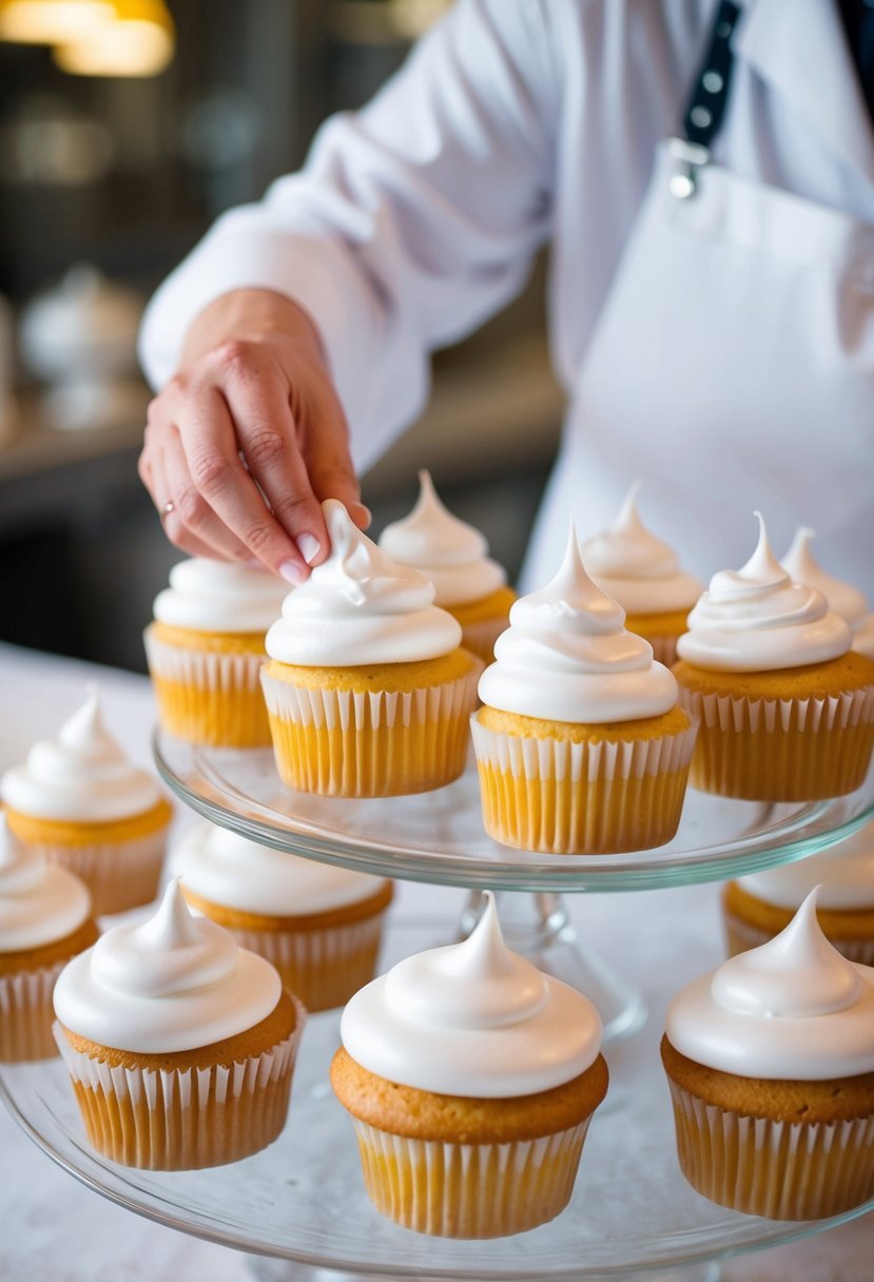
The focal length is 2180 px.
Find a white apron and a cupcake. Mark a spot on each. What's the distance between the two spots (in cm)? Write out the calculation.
White apron: at (726, 381), depth ≈ 89.4 cm
Cupcake: at (580, 725), depth ≈ 65.3 cm
Difference across the image ≈ 15.2 cm
Depth difference = 89.4 − 65.3 = 24.1 cm
Total distance = √(difference across the image² + depth difference²) = √(15.2² + 24.1²) = 28.5 cm
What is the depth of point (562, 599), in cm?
65.8
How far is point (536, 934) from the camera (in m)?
0.754
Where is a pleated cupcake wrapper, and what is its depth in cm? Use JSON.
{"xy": [183, 1105], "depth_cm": 63.3}
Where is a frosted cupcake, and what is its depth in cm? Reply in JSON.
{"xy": [469, 1088], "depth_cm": 59.7}
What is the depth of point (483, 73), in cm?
94.6
